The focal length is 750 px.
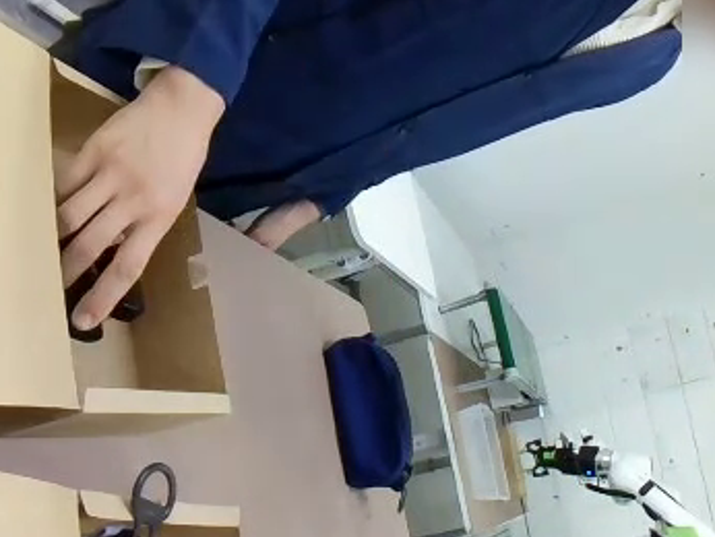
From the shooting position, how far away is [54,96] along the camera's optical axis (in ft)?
1.67

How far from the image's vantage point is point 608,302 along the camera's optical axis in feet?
12.68

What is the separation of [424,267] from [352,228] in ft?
1.36

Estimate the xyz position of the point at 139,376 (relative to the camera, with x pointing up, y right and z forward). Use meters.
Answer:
(-0.088, -0.184, 0.607)

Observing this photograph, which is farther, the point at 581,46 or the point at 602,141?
the point at 602,141

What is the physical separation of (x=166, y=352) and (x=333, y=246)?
112.6cm

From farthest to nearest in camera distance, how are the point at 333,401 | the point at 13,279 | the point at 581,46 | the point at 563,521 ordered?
the point at 563,521
the point at 333,401
the point at 581,46
the point at 13,279

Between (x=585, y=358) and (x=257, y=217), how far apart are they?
3.18 m

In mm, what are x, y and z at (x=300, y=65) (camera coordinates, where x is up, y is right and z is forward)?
(199, -56, 714)

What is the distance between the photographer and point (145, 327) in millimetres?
614

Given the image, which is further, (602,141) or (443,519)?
(602,141)

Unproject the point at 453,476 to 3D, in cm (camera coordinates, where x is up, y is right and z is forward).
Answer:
(-58.7, 27.1, 205.5)

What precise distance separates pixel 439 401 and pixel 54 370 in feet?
6.03

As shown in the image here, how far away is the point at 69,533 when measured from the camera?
14.39 inches

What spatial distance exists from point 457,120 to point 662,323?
332.7 cm

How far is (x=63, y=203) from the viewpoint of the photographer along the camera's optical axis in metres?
0.46

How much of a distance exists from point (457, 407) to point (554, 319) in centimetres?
191.3

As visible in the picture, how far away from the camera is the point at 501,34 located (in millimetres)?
669

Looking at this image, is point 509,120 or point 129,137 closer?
point 129,137

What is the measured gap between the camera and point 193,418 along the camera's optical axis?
52.9cm

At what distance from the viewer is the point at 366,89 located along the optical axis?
2.379 ft

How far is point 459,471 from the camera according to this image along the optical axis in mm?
2049

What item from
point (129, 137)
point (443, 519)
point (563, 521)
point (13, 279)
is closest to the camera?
point (13, 279)
